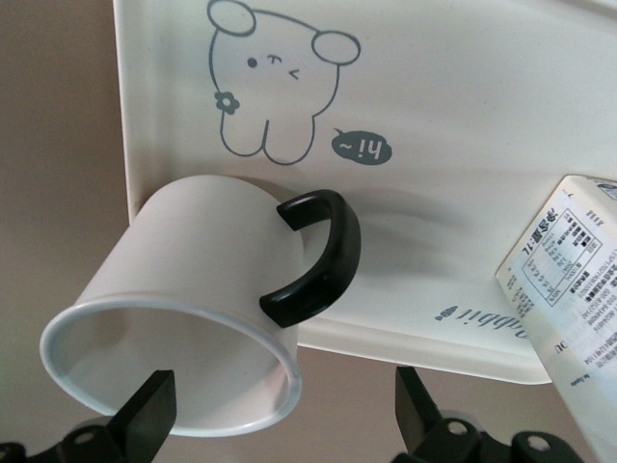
[request] distance left right from fingers to the tray @ column 464, row 116?
[reply] 7.6 cm right
[request] If I'm the end effector, what's the offset to the cup @ column 201, row 241 from my fingertips?
[reply] 3.1 cm left; 6.2 cm up; 1.7 cm back
